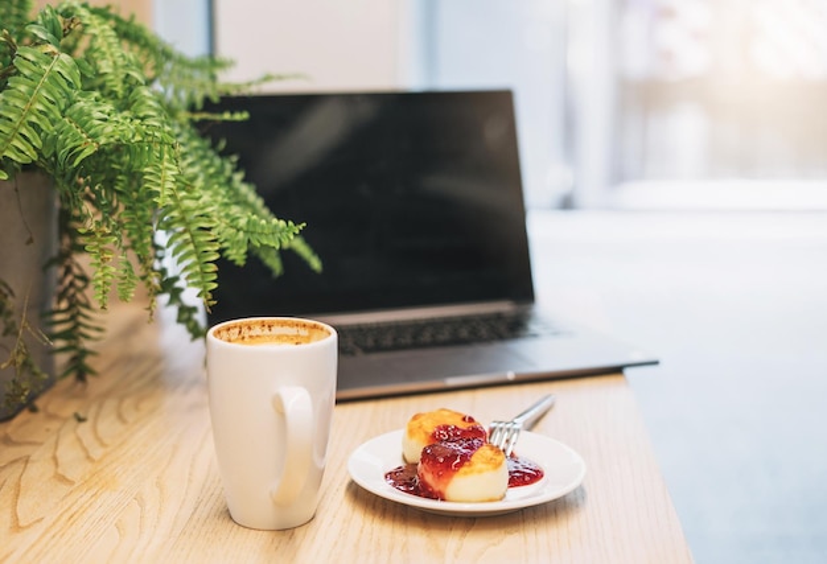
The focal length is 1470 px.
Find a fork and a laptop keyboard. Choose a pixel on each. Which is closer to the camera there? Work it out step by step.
Fork: pixel (517, 424), depth ~ 100.3 cm
Laptop keyboard: pixel (439, 332), depth ~ 128.8 cm
Compare the depths: 100.3 < 128.8
Closer to the camera: fork
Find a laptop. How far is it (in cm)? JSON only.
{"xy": [402, 241], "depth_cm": 139.4}
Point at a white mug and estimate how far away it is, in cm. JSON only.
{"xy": [272, 415], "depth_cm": 84.6}
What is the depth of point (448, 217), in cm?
140.6
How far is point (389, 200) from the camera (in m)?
1.393
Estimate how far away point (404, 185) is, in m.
1.397
